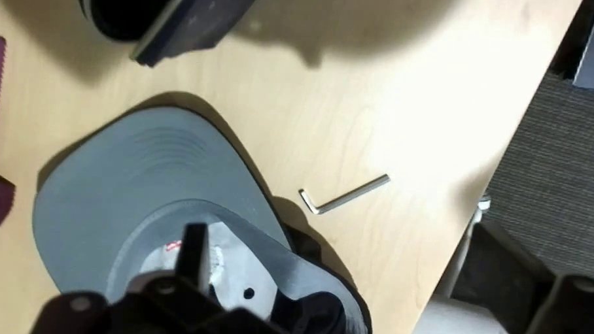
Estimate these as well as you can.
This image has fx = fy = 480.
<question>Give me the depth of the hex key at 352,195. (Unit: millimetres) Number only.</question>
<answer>334</answer>
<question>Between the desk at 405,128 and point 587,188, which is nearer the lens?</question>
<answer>desk at 405,128</answer>
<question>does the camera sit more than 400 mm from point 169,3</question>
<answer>no</answer>
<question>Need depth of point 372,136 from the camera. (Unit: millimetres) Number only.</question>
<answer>322</answer>
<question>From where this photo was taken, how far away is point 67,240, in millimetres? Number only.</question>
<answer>315</answer>
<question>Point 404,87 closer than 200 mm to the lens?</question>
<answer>no</answer>
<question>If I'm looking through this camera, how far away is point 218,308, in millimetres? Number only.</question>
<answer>105</answer>
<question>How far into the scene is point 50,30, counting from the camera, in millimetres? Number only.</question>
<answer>308</answer>
